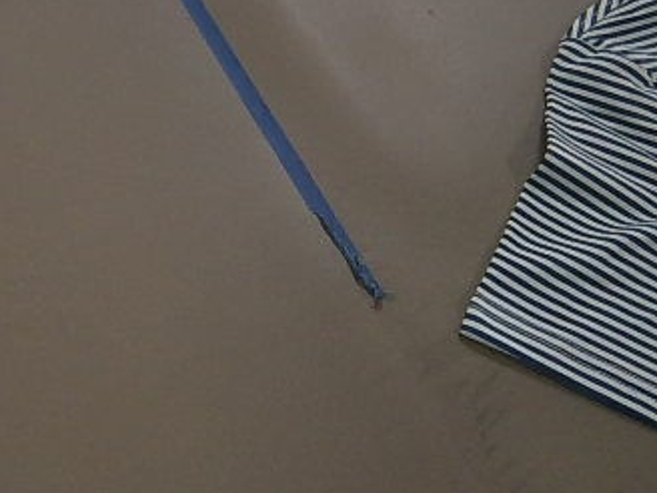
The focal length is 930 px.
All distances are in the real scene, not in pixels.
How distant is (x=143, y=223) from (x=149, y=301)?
41mm

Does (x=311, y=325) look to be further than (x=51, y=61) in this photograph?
No

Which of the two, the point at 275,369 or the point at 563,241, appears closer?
the point at 275,369

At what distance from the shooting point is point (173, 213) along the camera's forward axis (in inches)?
17.93

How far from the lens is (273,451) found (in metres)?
0.41

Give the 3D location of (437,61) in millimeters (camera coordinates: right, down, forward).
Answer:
(60, -103, 520)

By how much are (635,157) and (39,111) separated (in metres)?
0.31

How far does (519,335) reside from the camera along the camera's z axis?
452 millimetres

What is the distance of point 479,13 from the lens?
54.0 cm

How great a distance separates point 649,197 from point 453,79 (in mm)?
120

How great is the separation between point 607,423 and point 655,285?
7.9 centimetres

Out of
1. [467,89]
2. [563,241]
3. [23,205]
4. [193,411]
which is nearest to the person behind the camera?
[193,411]

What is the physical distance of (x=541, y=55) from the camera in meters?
0.53

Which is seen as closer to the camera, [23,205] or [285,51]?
[23,205]

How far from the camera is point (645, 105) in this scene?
51.3 cm

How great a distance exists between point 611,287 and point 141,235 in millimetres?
233

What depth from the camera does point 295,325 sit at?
44.1cm

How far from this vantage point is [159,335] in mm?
429

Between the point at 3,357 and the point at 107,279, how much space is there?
0.06 metres

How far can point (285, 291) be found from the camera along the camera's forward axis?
447 millimetres

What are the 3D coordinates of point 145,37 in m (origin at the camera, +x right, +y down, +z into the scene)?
(-0.100, -0.114, 0.497)

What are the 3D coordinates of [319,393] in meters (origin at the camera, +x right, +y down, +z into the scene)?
(-0.004, 0.067, 0.429)

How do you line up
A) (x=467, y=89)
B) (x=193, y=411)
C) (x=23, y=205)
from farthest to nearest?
(x=467, y=89) → (x=23, y=205) → (x=193, y=411)
